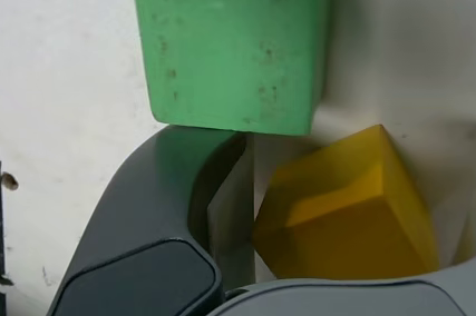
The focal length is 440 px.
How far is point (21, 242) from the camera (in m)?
0.212
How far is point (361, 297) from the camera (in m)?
0.061
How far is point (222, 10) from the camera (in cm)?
8.9
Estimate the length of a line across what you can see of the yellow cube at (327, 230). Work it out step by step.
Real size ≈ 5.1 cm
Opposite edges: (263, 258), (417, 192)
Size in the image = √((417 - 263)² + (258 - 192)²) = 168 px
